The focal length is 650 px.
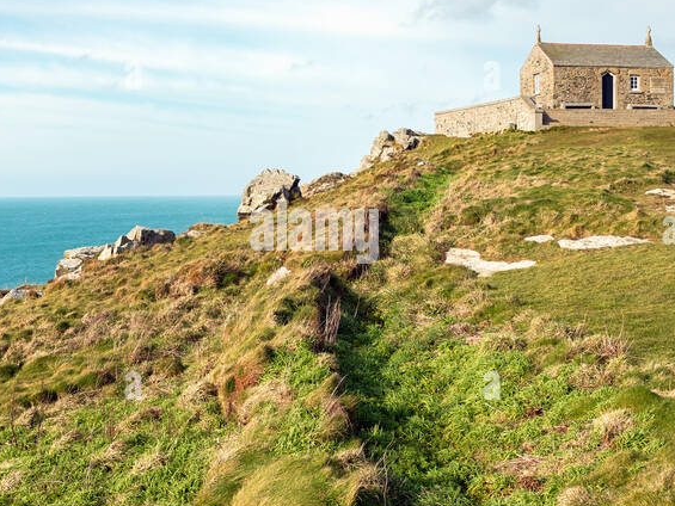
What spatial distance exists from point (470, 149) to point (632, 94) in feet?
66.8

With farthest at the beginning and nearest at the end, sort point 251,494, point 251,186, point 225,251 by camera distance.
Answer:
point 251,186
point 225,251
point 251,494

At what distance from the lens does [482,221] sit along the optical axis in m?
29.0

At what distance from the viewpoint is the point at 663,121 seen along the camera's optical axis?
178 feet

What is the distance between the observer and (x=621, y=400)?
12.1 metres

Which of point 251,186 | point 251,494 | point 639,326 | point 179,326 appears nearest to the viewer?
point 251,494

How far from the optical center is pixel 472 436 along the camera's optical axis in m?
12.4

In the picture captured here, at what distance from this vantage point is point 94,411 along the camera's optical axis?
16.8 m

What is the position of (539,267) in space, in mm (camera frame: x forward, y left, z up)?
(22465, -6799, -567)

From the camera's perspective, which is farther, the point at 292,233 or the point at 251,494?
the point at 292,233

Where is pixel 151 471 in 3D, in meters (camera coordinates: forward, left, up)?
(13.01, 3.84, -4.51)

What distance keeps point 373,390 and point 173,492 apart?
481cm

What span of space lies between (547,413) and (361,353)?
5.22 meters

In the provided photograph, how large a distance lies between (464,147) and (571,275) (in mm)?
32725

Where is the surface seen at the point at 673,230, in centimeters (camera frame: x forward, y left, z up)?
(2400, -1199, 72)

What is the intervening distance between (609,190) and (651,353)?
1894 cm

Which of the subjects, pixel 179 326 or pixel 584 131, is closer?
pixel 179 326

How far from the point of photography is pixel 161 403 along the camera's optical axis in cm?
1636

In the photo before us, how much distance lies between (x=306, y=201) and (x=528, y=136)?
18720 millimetres

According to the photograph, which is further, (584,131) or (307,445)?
(584,131)

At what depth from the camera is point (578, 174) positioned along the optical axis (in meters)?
35.1

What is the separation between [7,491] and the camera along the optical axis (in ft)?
45.4

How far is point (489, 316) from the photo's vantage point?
18.4m
